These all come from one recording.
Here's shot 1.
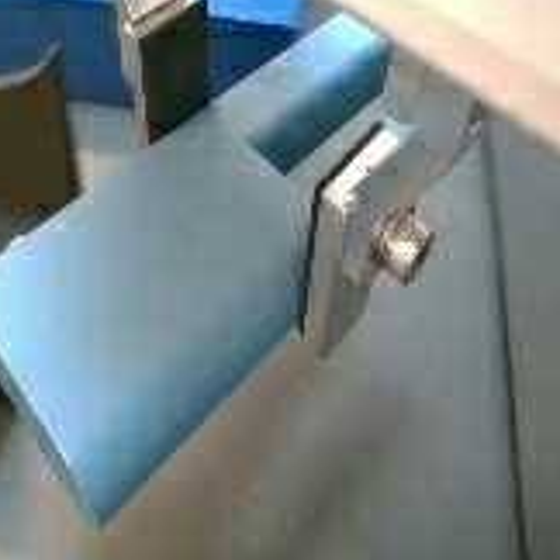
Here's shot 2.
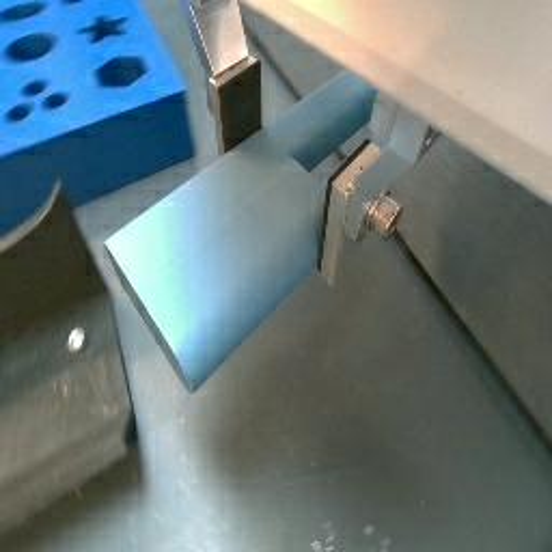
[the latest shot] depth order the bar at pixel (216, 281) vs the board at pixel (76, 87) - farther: The board
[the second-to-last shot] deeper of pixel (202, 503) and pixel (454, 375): Pixel (454, 375)
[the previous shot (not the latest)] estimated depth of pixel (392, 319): 10.3 in
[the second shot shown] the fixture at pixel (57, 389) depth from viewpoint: 7.8 in
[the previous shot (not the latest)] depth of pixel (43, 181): 10.0 in
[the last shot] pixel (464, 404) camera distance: 7.9 in
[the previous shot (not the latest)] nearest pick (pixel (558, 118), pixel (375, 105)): Pixel (558, 118)
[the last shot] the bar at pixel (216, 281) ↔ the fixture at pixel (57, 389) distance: 5.7 in
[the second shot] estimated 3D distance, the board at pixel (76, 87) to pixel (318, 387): 10.2 in
